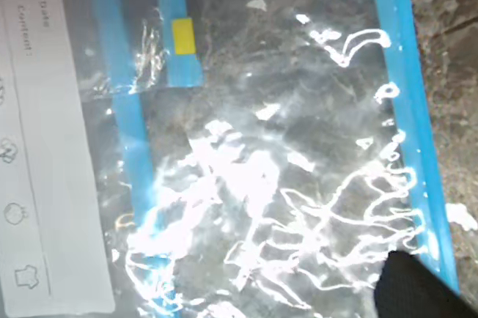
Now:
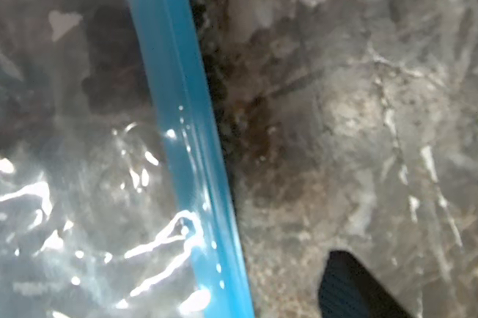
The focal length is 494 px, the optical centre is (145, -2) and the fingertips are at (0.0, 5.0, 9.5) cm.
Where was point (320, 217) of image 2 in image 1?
[473, 110]
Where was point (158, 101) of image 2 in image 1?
[383, 26]
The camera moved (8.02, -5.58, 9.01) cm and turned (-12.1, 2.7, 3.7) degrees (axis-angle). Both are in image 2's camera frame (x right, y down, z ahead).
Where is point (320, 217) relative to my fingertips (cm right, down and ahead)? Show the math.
Same point in image 1: (473, 110)
Lens distortion: small
With the camera's turn undone = (473, 110) rotated by (12.1, -2.7, -3.7) degrees = (437, -17)
Disparity in y = -17 − 217 = -234 px
Pixels from centre = -17 − (-2) = -15 px
Depth = (focal length × move down − pixels from centre × move ahead) ÷ disparity = (494 × (-5.58) − (-15) × 9.01) ÷ (-234) = (-2756.52 − (-135.15)) ÷ (-234) = -2621.37 ÷ (-234) = 11.2 cm
Right of the camera ≈ 4.0 cm
Down from the camera ≈ 4.7 cm
From the fingertips = (right, down, depth) − fingertips = (4.0, 4.7, 11.2) − (0.0, 5.0, 9.5) = (4.0, -0.3, 1.7) cm
Between the fingers? no
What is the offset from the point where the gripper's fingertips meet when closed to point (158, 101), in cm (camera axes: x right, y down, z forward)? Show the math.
Same point in image 1: (383, 26)
Lens distortion: small
With the camera's turn undone = (383, 26) rotated by (12.1, -2.7, -3.7) degrees = (356, -93)
Disparity in x = 356 − 158 = 198 px
Pixels from centre = 356 − 145 = 211 px
Depth = (focal length × move right − pixels from centre × move ahead) ÷ disparity = (494 × 8.02 − 211 × 9.01) ÷ 198 = (3961.88 − 1901.11) ÷ 198 = 2060.77 ÷ 198 = 10.4 cm
Right of the camera ≈ 0.3 cm
Down from the camera ≈ 2.0 cm
From the fingertips = (right, down, depth) − fingertips = (0.3, 2.0, 10.4) − (0.0, 5.0, 9.5) = (0.3, -3.0, 0.9) cm
Between the fingers? no
